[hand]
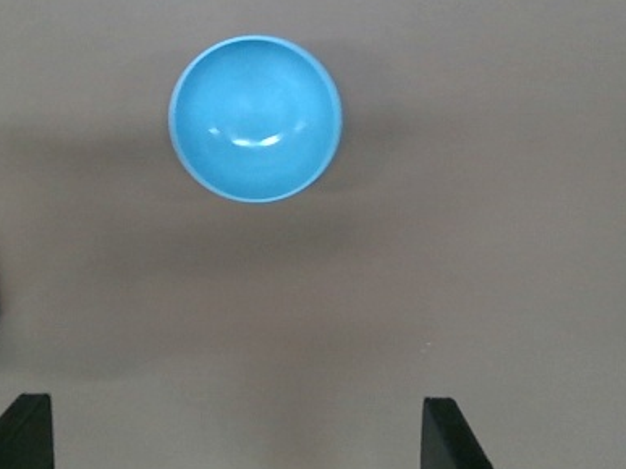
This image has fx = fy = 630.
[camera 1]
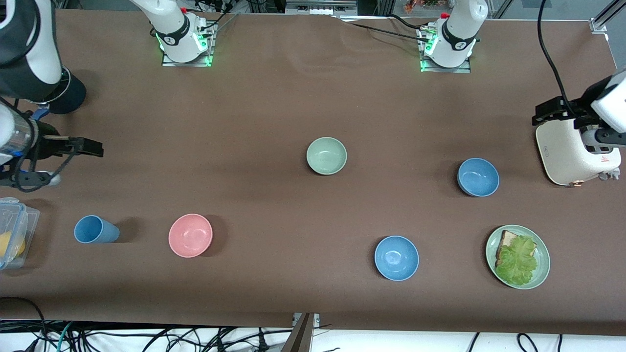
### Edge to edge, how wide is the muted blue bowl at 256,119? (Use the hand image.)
Approximately 13.6 cm

